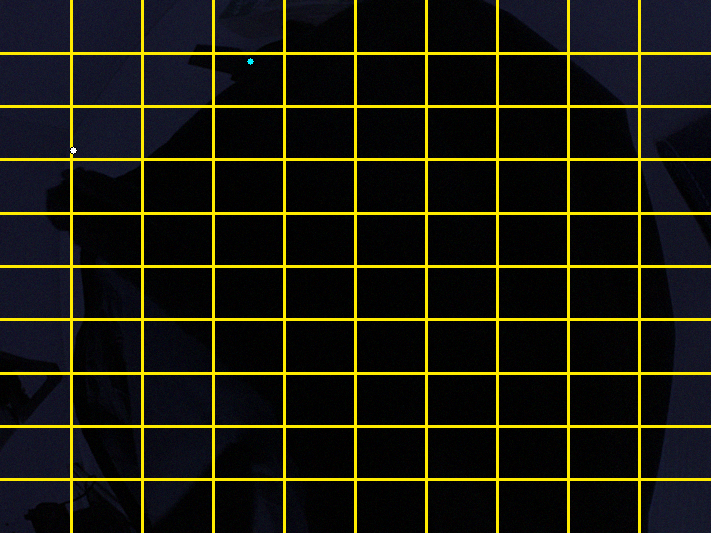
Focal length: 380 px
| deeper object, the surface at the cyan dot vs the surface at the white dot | The surface at the white dot |
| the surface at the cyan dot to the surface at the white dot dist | 63.3 centimetres |
